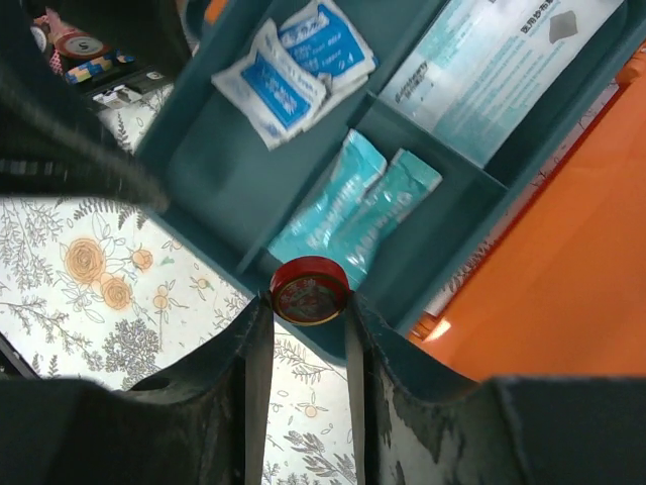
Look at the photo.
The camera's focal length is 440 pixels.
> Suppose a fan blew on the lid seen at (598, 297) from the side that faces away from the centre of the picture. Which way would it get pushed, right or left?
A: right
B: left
B
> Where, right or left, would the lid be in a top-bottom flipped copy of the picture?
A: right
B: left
A
